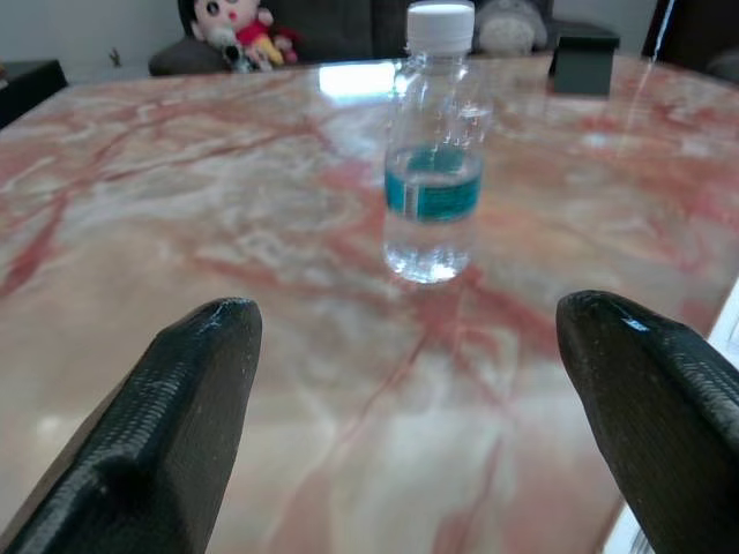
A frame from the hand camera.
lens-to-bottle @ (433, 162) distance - 22.4 cm
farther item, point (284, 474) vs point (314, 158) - Point (314, 158)
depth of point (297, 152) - 43.8 cm
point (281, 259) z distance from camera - 29.3 cm
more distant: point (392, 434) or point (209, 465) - Point (392, 434)
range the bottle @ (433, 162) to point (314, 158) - 22.5 cm
